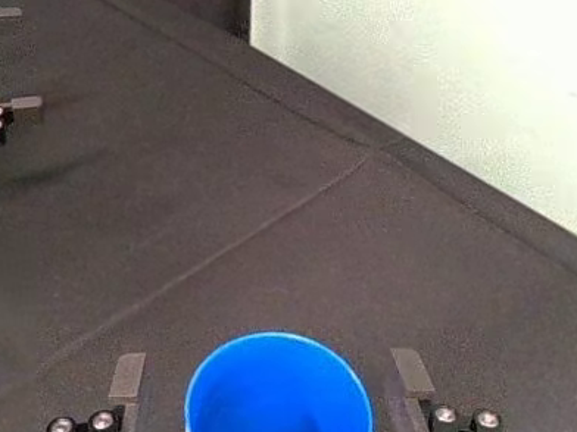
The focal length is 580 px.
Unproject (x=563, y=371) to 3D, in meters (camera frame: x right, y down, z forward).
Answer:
(0.155, 0.088, 0.344)

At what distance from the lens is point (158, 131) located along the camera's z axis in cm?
48.0

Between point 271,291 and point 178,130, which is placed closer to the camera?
point 271,291

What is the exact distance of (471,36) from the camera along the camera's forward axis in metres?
0.718

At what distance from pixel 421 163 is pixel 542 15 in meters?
0.295

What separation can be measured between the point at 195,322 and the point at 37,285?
0.344ft

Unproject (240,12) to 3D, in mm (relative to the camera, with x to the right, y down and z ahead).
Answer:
(-84, -356, 1007)

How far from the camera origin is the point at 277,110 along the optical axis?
51.4 cm

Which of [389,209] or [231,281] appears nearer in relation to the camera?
[231,281]

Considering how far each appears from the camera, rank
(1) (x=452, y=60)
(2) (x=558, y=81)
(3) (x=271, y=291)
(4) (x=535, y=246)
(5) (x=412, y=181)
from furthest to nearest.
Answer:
(1) (x=452, y=60), (2) (x=558, y=81), (5) (x=412, y=181), (4) (x=535, y=246), (3) (x=271, y=291)

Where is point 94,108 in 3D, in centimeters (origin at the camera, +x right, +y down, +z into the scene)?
(-17.1, -9.6, 49.9)

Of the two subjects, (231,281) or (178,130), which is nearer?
(231,281)

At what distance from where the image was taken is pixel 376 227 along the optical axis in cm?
41.7

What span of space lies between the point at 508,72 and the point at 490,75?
0.023 meters

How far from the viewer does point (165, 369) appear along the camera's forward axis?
32.1 cm

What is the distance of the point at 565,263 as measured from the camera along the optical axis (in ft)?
1.331

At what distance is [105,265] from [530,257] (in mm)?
285

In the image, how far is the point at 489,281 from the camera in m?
0.389

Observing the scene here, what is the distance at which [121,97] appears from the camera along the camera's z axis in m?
0.513

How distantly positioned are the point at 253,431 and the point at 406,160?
0.277 m

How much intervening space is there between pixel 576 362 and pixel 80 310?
0.963ft

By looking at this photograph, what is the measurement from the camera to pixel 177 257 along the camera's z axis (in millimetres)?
381

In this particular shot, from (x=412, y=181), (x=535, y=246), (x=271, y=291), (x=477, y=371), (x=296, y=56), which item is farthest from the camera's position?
(x=296, y=56)
